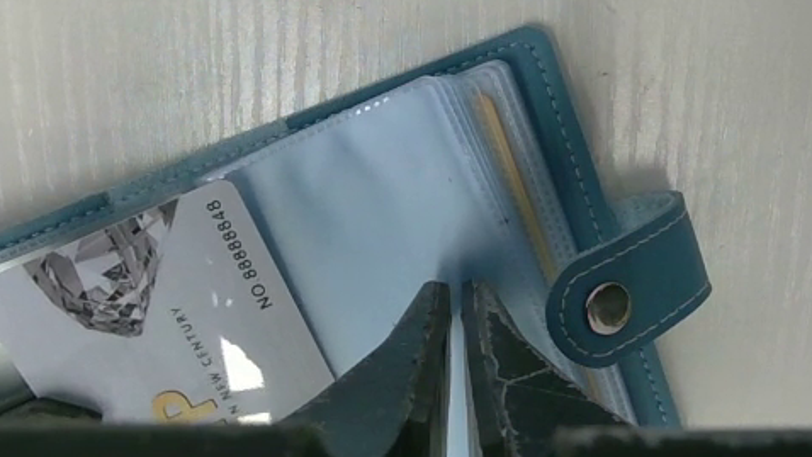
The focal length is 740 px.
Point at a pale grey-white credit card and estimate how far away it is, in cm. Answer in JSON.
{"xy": [148, 323], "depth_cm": 15.3}
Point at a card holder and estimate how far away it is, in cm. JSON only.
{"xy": [372, 174], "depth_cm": 15.1}
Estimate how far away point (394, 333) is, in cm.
11.3
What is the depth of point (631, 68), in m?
0.150
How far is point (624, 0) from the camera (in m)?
0.146
